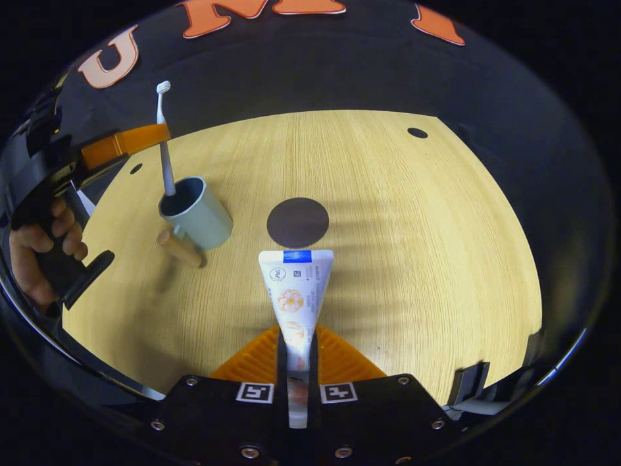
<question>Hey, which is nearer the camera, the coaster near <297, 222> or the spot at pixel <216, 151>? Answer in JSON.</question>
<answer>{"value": "coaster near <297, 222>"}</answer>
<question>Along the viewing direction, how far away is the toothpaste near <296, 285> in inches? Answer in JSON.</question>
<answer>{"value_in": 4.6}</answer>
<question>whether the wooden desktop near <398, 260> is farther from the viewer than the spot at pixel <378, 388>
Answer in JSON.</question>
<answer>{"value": true}</answer>
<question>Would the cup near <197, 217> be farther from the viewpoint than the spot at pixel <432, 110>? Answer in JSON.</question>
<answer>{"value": false}</answer>
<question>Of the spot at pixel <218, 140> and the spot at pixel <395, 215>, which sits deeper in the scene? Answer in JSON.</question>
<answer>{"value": "spot at pixel <218, 140>"}</answer>
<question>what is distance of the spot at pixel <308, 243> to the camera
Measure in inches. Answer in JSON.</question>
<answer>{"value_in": 10.4}</answer>
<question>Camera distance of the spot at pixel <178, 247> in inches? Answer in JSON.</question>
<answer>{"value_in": 7.7}</answer>
